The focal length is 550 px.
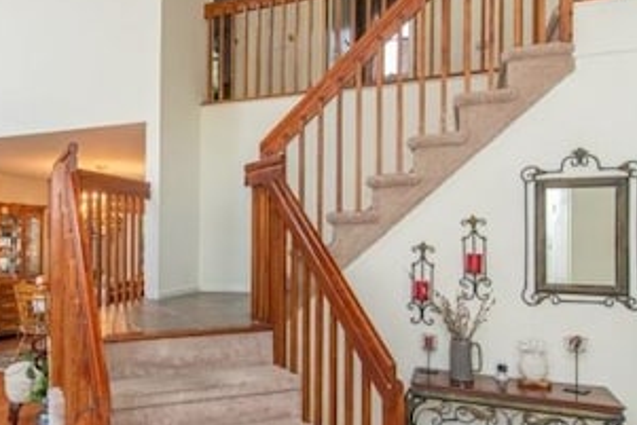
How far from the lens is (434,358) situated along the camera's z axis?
10.7 ft

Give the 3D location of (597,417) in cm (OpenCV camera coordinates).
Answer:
(122, 95, 278)

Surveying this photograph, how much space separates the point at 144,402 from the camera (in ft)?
7.78

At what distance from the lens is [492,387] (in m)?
3.00

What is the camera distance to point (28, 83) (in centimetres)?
441

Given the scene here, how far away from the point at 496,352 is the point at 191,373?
1.67m

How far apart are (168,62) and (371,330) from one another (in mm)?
2838

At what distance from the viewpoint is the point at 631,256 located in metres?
3.13

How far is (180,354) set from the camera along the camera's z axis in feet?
9.04

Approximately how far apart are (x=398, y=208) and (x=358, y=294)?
0.56 metres

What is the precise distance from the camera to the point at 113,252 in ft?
11.2

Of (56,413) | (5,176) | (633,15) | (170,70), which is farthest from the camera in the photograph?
(5,176)

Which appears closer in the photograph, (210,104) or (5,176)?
(210,104)

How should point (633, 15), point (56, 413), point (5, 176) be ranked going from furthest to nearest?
1. point (5, 176)
2. point (633, 15)
3. point (56, 413)

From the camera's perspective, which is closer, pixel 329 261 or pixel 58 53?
pixel 329 261

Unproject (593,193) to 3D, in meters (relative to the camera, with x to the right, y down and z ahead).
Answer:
(1.35, -0.09, 3.18)

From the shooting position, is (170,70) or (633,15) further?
(170,70)

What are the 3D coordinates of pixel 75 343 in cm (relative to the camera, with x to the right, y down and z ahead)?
(-93, 50, 192)

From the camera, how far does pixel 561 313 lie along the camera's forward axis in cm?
319

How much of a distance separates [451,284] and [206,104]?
2.64 meters

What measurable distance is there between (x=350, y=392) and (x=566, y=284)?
1.39 m

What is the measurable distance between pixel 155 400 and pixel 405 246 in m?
1.68

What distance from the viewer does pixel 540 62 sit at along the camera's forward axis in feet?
10.5
